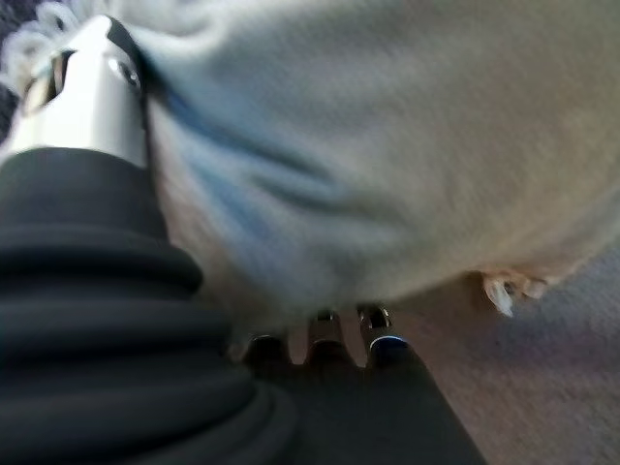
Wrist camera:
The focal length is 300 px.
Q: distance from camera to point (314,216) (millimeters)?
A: The depth is 83 mm.
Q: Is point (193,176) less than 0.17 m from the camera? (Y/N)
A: Y
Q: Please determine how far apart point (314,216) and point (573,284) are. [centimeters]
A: Around 33.2 cm, point to point.
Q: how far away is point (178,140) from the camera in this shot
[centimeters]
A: I'd say 7.6 cm.
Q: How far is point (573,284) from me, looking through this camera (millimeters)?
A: I'd say 284 mm.
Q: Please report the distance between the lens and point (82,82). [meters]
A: 0.059 m or so.
